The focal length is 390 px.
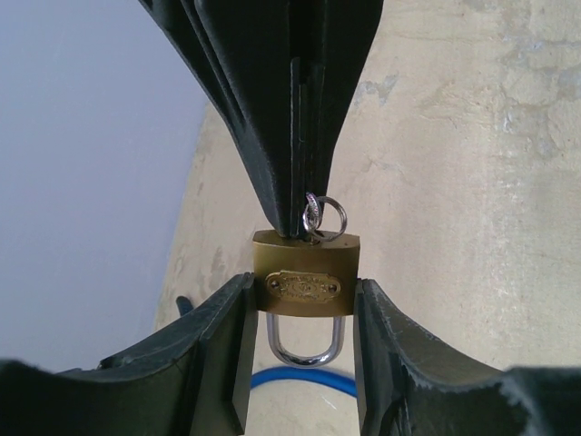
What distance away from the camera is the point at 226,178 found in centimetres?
59.1

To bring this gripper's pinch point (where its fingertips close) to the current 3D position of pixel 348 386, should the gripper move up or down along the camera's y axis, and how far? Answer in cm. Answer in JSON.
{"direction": "down", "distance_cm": 10.5}

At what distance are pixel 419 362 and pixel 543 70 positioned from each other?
261 millimetres

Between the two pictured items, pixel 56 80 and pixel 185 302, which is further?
pixel 56 80

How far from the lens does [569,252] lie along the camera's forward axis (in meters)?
0.205

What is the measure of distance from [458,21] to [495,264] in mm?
209

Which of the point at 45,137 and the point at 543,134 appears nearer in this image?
the point at 543,134

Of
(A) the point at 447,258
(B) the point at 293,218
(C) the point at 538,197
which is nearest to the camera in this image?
(B) the point at 293,218

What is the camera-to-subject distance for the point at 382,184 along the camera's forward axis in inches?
13.15

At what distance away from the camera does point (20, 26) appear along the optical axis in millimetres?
599

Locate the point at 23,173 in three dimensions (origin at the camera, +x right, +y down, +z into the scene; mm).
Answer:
(-380, -63, 591)

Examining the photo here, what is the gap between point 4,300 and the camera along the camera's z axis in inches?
22.41

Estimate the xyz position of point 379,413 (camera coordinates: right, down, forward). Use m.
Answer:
(0.017, 0.038, 0.074)

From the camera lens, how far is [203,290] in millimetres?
554

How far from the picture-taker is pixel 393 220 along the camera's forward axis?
0.315 metres

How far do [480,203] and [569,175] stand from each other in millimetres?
56

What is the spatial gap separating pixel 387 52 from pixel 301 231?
31.1 cm

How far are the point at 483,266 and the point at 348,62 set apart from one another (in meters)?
0.190

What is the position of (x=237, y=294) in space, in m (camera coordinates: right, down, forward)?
(-0.016, 0.023, 0.118)

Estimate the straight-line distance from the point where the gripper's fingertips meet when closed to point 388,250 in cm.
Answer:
17.8

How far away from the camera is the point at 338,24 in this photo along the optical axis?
10.1cm

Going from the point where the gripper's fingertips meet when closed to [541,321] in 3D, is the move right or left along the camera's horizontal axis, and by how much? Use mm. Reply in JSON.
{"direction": "right", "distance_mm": 137}

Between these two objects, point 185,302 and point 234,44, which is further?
point 185,302

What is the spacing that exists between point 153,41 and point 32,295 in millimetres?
457

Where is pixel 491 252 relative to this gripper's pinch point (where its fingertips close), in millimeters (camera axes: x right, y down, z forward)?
(125, -3, 94)

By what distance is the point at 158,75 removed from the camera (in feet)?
2.334

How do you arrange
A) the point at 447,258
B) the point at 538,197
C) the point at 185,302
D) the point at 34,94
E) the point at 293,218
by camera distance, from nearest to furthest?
1. the point at 293,218
2. the point at 538,197
3. the point at 447,258
4. the point at 185,302
5. the point at 34,94
